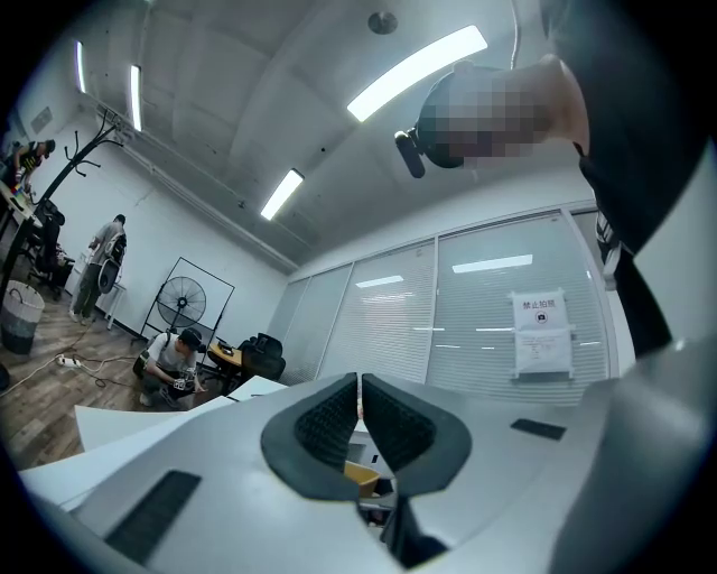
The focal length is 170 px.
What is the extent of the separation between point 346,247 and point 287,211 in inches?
86.07

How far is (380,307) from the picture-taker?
5.676ft

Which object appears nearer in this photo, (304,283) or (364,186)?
(364,186)

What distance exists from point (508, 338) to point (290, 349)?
2.810 metres

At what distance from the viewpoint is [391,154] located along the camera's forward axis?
82.81 inches

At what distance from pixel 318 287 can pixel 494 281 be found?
248.2cm

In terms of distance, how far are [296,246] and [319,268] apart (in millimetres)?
1669

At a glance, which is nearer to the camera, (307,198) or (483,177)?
(483,177)

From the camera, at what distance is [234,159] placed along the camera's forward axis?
8.868 ft

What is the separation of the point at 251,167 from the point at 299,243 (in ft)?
7.079

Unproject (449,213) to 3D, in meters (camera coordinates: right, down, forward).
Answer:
(1.007, -0.816, 1.651)

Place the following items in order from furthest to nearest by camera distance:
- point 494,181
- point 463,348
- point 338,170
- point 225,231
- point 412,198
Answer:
point 225,231, point 338,170, point 412,198, point 494,181, point 463,348

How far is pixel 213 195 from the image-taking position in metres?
2.859

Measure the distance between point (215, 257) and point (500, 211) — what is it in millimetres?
4922

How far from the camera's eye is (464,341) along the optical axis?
104.3cm

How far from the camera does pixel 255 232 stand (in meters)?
3.629

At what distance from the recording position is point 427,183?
2162mm

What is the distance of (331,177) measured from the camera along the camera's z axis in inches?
108.30

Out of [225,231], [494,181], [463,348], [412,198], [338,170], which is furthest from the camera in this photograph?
[225,231]

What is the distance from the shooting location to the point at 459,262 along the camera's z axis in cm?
133.2

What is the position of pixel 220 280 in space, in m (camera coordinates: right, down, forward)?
(-3.061, -0.143, 3.131)

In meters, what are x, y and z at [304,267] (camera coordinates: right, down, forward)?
(-1.271, -0.465, 3.826)

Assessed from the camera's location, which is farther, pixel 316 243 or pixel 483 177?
pixel 316 243
